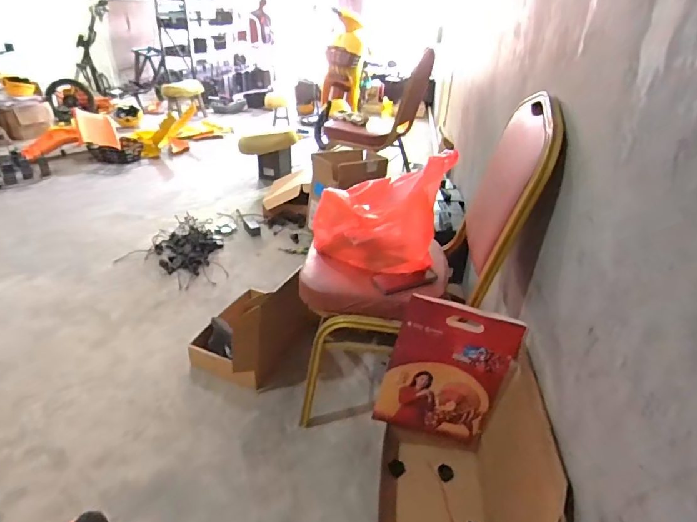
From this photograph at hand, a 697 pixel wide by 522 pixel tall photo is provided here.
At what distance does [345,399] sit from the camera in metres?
1.367

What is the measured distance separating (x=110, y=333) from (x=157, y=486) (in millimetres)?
687

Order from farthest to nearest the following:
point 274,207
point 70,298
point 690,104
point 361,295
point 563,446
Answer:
point 274,207
point 70,298
point 361,295
point 563,446
point 690,104

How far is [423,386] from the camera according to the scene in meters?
1.119

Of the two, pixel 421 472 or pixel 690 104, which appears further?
pixel 421 472

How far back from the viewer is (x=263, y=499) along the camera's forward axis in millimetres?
1088

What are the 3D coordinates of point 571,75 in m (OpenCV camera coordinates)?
(0.475, -0.398, 0.897)

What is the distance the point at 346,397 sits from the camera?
137.5 centimetres

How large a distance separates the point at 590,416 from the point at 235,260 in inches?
68.51

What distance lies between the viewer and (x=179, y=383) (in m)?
1.413

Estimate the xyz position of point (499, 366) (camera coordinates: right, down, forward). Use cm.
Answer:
(36.7, 25.4, 106.0)

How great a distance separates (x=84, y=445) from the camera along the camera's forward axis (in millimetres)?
1236

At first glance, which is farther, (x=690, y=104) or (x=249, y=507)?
(x=249, y=507)

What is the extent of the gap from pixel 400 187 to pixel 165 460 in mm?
981

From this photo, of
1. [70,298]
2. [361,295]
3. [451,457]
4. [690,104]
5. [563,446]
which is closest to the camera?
[690,104]

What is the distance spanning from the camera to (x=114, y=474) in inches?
45.82

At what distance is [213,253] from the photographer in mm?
2070

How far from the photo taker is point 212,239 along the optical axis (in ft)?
7.086

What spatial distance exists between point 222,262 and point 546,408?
1.569 metres

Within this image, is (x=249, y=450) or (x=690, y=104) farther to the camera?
(x=249, y=450)

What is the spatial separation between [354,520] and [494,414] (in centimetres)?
42.4

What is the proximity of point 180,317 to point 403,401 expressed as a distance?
3.106ft

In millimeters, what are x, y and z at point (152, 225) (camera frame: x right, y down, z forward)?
(-1121, -209, 2487)
